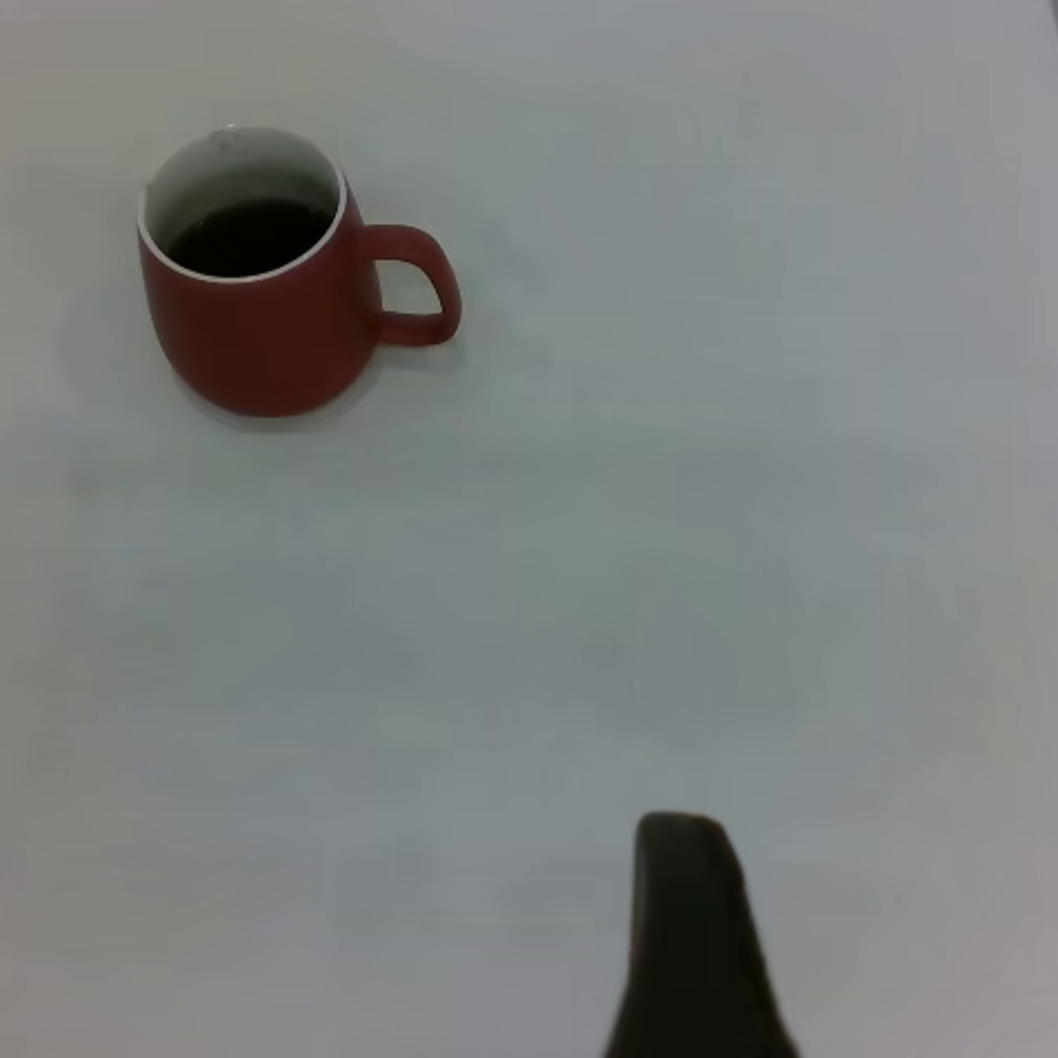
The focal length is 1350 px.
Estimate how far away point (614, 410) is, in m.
0.575
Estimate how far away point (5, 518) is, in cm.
55.6
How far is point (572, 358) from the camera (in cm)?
58.9
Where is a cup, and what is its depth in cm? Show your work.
Location: (258, 325)
Opposite edges: (216, 132), (348, 386)
Apparent size = sqrt((348 - 216)**2 + (386 - 132)**2) = 286 px
True size ~ 11.5 cm
Distance from the camera = focal length * true size / apparent size = 1350 * 11.5 / 286 = 54.3 cm
